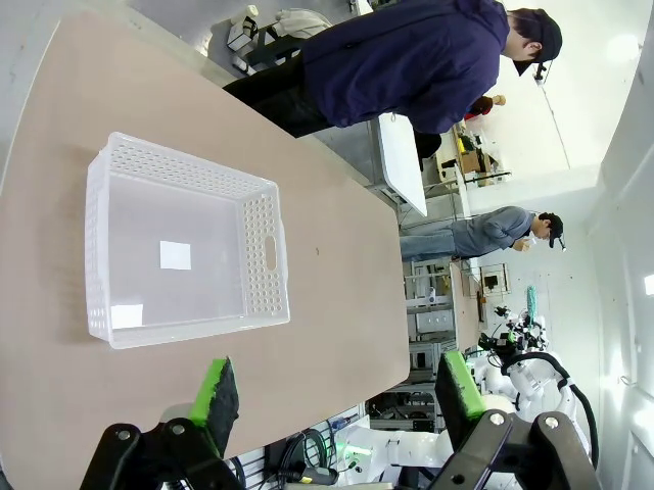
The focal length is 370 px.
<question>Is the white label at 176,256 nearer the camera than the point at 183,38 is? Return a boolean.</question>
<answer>True</answer>
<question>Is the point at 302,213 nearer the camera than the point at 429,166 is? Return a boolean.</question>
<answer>True</answer>
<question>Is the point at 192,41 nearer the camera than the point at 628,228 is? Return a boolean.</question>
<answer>True</answer>
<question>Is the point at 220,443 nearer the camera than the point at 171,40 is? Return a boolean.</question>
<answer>True</answer>
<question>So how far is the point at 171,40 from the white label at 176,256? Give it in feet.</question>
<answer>5.1</answer>
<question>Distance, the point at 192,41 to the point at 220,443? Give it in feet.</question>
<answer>6.5</answer>
